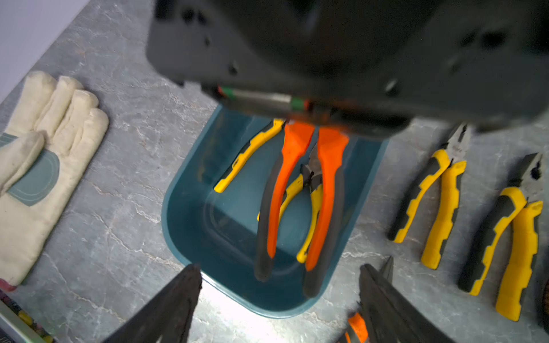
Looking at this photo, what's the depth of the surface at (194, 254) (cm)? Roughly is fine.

Roughly 18 cm

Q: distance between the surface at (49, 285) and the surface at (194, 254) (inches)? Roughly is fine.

Roughly 8 in

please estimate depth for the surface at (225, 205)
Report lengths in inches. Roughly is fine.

Roughly 9 in

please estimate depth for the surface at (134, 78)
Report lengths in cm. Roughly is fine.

Roughly 29 cm

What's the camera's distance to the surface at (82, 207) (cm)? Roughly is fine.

Roughly 25 cm

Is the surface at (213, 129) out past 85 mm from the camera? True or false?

True

